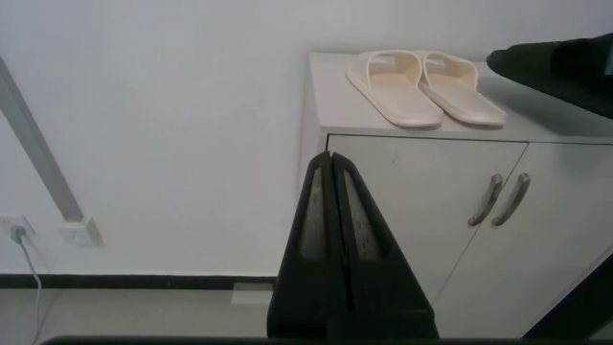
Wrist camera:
What distance is the cabinet seen at [402, 200] from the camera at? In centimetres, please. Reply in plain English. Maybe 31.6 cm.
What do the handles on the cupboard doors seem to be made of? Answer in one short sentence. The handles seem to be made of metal.
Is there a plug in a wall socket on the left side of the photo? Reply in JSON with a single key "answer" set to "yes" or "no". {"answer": "yes"}
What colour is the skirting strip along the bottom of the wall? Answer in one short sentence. The skirting strip is black.
